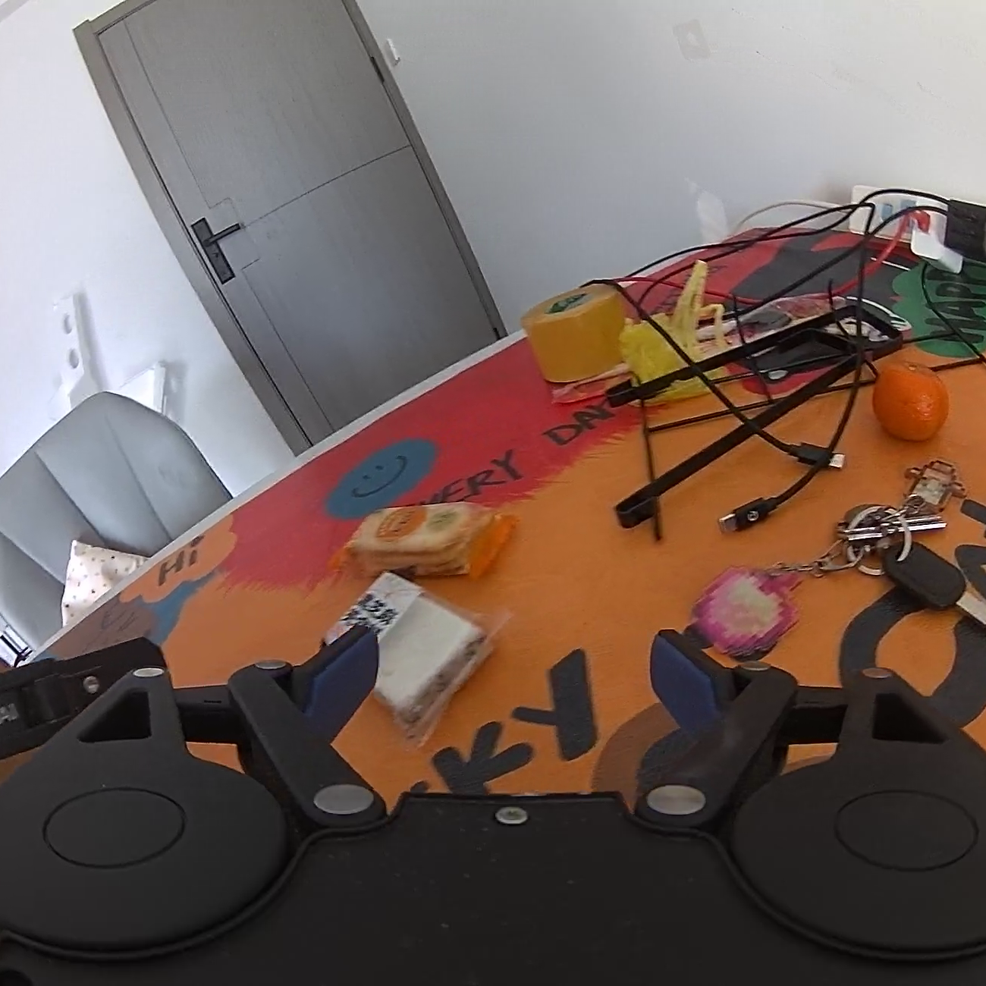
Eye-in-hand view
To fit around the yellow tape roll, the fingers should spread 7.4 cm.
